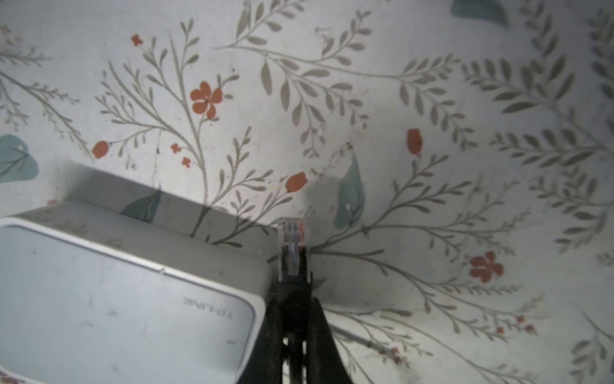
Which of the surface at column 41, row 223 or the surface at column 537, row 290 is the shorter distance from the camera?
the surface at column 41, row 223

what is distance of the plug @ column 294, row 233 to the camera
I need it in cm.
7.9cm

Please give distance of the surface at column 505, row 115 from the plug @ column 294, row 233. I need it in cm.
9.3cm

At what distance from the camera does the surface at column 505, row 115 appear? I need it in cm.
8.4cm

